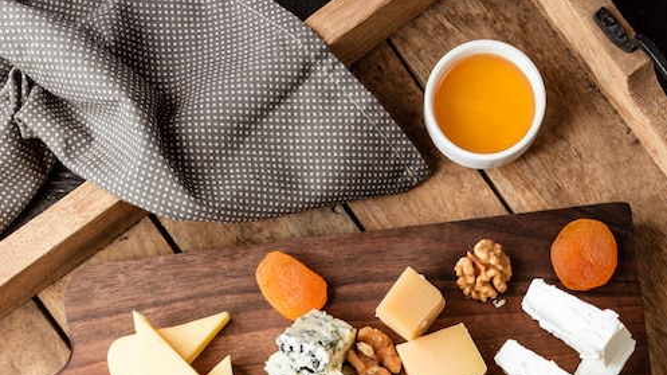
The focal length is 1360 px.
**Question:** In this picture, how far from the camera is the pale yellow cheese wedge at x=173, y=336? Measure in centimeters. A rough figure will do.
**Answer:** Estimated at 73 cm.

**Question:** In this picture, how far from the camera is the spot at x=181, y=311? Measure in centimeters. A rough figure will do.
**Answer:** Estimated at 73 cm.

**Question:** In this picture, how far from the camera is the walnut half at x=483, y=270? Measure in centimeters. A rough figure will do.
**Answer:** Estimated at 72 cm.

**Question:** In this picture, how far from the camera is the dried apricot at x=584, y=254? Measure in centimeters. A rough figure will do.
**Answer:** Estimated at 72 cm.

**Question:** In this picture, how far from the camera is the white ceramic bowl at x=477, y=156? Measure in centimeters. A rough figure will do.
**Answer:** Estimated at 73 cm.

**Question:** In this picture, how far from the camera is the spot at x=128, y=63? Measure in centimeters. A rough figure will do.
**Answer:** Estimated at 75 cm.

